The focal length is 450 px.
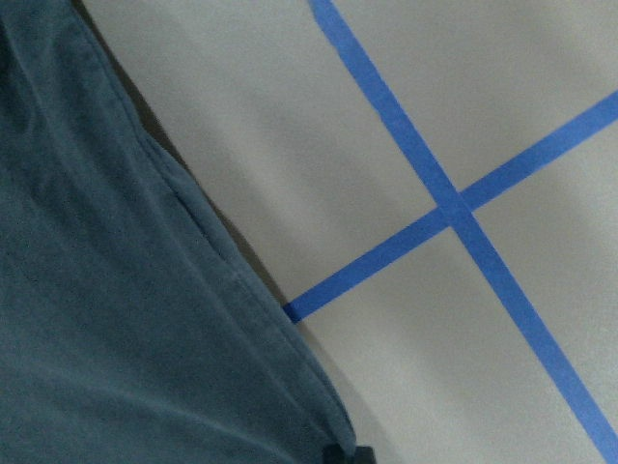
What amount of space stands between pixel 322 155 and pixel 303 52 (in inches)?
1.78

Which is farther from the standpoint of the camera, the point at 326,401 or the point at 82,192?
the point at 82,192

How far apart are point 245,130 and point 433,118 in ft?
0.272

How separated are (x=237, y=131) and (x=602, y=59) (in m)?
0.155

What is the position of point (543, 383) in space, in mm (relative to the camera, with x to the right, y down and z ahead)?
(103, 67, 197)

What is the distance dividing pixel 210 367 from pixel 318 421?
0.051 meters

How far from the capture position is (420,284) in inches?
7.85

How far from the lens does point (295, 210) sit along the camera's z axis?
204 millimetres

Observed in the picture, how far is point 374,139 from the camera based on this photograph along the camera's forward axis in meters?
0.195

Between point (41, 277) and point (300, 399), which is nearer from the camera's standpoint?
point (300, 399)

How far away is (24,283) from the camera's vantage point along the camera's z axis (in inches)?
8.07

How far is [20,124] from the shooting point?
204 millimetres

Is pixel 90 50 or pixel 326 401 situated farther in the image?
pixel 90 50

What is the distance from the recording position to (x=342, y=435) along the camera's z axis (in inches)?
6.85

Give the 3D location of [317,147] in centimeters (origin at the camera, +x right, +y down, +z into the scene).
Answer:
(0.3, -3.7, 19.9)

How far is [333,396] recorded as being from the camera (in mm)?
180

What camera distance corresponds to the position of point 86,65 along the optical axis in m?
0.201

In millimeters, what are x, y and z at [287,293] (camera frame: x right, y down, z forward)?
(-11, 29, 208)

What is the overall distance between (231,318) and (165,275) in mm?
35

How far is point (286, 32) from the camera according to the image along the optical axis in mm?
196

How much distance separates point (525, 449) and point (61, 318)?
0.219 metres
